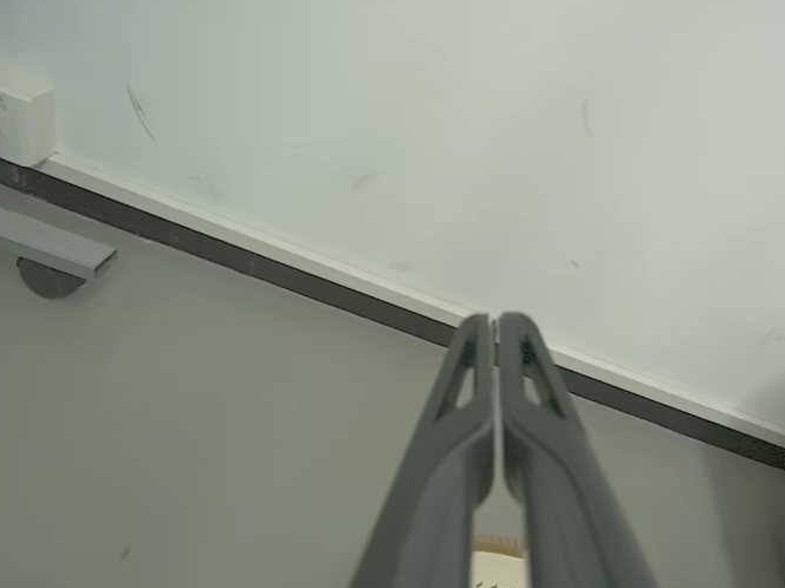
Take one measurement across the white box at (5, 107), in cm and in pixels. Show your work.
True span ≈ 10.8 cm
Endpoints: (4, 63), (7, 160)
Span in pixels = √((7 - 4)² + (160 - 63)²) = 97 px
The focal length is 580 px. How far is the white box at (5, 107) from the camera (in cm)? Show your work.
Depth = focal length × true span / span in pixels = 580 × 10.8 / 97 = 64.6 cm
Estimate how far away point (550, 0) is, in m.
0.55
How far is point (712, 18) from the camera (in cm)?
54.1
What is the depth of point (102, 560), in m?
0.47
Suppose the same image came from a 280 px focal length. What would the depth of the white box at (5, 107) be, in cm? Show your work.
Depth = focal length × true span / span in pixels = 280 × 10.8 / 97 = 31.2 cm
